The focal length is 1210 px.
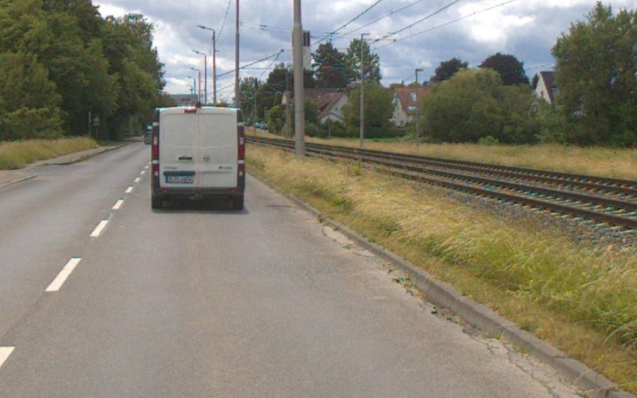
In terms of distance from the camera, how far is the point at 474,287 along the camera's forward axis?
11.4 m

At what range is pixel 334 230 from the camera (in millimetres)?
19517

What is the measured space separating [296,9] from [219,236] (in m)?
12.4

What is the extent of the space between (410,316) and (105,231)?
909 centimetres

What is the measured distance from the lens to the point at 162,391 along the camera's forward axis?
7257 mm

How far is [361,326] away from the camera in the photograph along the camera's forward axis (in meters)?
9.93

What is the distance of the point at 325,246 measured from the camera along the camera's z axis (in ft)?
54.8

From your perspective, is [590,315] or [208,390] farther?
[590,315]

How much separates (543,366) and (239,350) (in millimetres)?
2095

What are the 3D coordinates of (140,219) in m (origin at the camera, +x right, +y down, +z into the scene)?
(-3.13, 0.35, 21.15)

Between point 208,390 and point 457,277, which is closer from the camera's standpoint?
point 208,390

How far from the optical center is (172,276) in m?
12.9

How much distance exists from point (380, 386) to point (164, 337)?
213cm

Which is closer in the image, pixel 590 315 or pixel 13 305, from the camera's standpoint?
pixel 590 315

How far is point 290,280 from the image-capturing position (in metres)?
12.9

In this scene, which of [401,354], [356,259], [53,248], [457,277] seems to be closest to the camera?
[401,354]

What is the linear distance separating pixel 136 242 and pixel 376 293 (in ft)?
19.0

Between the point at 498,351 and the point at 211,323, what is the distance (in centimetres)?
238

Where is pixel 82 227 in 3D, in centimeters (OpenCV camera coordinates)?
(-385, 44, 1953)

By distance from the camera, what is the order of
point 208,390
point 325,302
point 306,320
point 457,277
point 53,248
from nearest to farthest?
point 208,390 < point 306,320 < point 325,302 < point 457,277 < point 53,248

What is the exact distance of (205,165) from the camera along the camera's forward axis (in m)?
22.5

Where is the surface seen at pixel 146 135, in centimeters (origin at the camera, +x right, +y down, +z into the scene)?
(-376, -131, 2628)

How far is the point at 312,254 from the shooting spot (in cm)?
1562
